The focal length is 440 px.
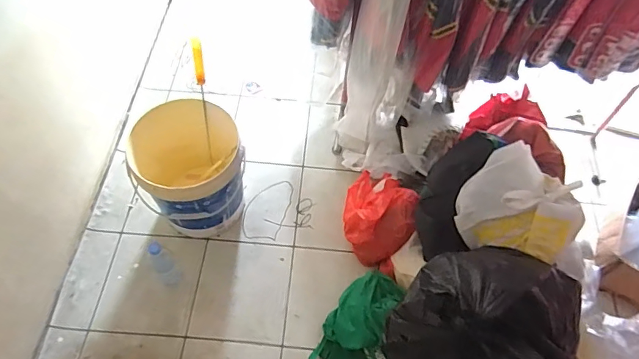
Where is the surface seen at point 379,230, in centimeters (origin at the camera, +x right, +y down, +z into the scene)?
(18.1, 15.5, 134.8)

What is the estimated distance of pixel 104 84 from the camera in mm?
1520

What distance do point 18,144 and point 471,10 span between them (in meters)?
1.236

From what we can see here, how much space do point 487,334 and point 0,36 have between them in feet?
4.344

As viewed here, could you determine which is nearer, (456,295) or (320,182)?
(456,295)

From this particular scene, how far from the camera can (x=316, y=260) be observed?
1.481m

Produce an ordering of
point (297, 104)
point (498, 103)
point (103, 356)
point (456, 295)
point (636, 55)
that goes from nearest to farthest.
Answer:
point (456, 295) → point (636, 55) → point (103, 356) → point (498, 103) → point (297, 104)

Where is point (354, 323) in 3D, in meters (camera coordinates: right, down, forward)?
(0.099, 0.406, 1.247)

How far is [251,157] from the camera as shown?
1.685 meters

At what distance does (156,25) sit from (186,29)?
0.485ft

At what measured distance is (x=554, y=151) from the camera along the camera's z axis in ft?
4.498

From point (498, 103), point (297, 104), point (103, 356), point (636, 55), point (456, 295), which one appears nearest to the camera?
point (456, 295)

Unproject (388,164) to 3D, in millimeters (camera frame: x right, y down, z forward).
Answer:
(243, -53, 1570)

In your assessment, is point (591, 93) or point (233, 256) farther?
point (591, 93)

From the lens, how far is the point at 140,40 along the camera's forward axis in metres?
1.763

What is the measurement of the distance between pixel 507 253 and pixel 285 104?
1043 mm

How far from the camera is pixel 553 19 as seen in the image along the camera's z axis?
1.095 meters

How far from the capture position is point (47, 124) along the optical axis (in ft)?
4.262

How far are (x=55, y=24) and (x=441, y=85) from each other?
1.166m

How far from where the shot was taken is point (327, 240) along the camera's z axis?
4.992ft

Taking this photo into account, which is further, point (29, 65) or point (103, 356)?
point (103, 356)

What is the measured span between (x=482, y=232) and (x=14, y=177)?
1253 mm

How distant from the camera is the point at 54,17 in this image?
1.265 metres
